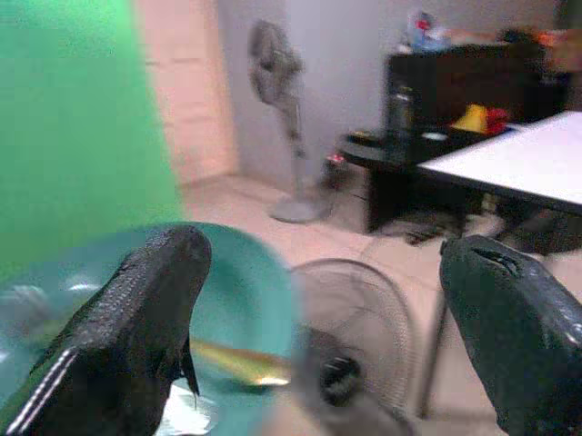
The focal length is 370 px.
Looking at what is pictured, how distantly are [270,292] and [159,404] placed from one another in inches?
5.54

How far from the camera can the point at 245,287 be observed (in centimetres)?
22.0

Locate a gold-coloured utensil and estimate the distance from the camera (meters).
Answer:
(242, 361), 0.178 meters

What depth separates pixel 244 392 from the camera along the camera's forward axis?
171 mm

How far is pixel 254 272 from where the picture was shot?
224 millimetres

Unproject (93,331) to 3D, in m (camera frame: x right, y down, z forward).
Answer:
(-0.034, 0.019, 0.062)

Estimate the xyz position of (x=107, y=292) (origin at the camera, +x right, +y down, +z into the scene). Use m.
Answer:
(-0.035, 0.014, 0.069)

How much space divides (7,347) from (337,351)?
643 millimetres

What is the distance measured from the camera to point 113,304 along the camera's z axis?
6.6 cm

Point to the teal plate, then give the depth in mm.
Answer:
(245, 290), 219 mm

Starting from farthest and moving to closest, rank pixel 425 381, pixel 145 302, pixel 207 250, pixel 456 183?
pixel 425 381 > pixel 456 183 > pixel 207 250 > pixel 145 302

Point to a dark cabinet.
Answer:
[473,82]

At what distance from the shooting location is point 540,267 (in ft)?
0.242

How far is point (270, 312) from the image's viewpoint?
7.95 inches

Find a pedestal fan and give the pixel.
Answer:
(289,116)

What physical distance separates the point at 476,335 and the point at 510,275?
17mm

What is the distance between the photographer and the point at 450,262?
95 mm

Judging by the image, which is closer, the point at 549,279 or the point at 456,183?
the point at 549,279

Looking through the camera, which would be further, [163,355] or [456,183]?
[456,183]

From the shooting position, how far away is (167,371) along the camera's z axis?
0.239ft
